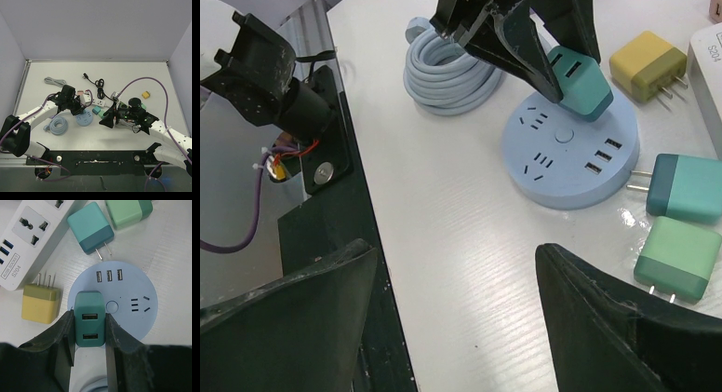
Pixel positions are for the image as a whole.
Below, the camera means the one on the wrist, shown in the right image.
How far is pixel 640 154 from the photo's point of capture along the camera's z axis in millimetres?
291

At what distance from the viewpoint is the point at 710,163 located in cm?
24.4

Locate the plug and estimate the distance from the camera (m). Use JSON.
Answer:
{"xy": [579, 82], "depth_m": 0.239}

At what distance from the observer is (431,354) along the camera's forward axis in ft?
1.004

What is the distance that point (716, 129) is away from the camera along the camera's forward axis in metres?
0.258

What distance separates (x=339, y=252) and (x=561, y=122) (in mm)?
230

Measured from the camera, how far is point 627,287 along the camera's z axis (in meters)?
0.092

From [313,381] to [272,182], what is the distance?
0.464m

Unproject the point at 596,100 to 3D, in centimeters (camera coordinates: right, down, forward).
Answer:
(9.3, -6.5, 25.3)

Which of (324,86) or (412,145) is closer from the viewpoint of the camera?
(412,145)

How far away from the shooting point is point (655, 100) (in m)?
0.302

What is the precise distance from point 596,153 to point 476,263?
0.440ft

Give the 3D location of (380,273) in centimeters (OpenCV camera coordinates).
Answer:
(-8.0, 7.7, 36.0)

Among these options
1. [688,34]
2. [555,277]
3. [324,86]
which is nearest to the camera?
[555,277]

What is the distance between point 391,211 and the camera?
38.3cm

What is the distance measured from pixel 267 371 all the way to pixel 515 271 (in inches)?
9.80

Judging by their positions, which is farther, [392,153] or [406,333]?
[392,153]

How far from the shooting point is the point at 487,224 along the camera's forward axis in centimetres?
32.8
